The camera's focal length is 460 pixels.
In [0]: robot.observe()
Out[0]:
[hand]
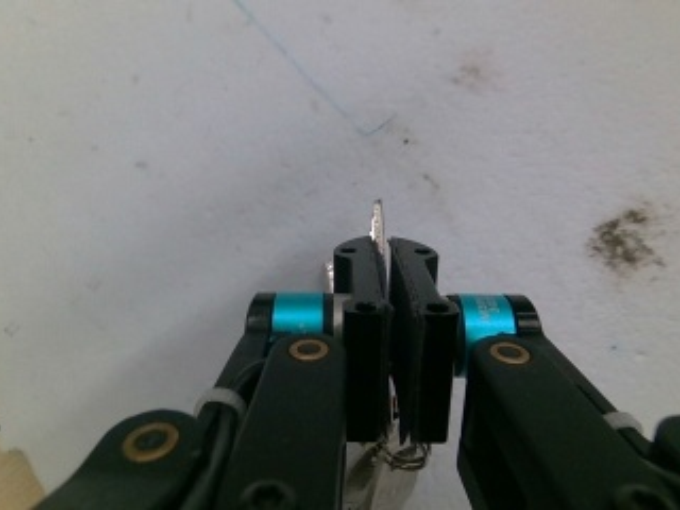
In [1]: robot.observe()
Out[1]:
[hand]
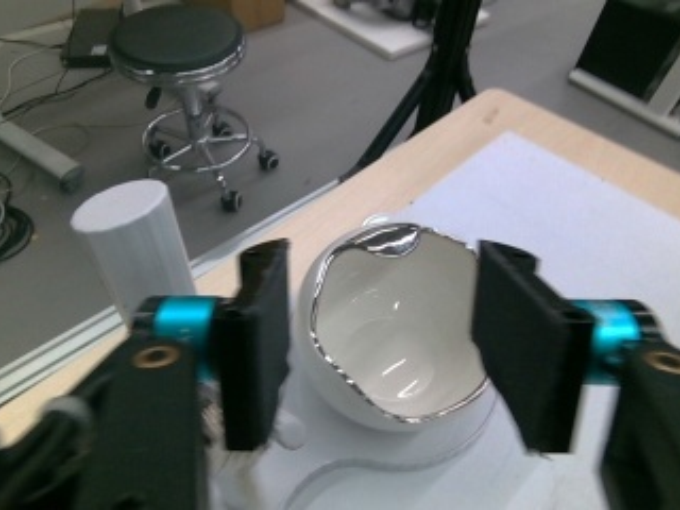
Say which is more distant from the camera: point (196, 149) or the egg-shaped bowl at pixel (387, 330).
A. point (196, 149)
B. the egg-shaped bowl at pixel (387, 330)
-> A
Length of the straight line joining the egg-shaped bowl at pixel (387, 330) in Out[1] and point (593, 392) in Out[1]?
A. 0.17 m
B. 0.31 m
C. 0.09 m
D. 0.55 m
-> A
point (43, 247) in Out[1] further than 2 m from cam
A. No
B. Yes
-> A
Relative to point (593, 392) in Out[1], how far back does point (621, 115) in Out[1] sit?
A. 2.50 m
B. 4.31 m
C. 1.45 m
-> C
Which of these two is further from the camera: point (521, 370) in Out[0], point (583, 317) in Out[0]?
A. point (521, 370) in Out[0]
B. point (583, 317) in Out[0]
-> B
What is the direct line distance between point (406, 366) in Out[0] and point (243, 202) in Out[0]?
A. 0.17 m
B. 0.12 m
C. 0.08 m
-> C
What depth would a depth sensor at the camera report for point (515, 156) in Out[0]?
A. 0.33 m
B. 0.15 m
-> B
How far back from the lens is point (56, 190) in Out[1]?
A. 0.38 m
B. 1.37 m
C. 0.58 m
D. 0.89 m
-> B
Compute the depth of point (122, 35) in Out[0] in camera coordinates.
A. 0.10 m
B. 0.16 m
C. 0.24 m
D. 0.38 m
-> B
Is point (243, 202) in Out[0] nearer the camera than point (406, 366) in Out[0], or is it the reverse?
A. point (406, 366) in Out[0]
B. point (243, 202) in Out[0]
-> A
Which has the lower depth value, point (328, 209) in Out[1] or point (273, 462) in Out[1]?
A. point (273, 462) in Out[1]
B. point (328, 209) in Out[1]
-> A
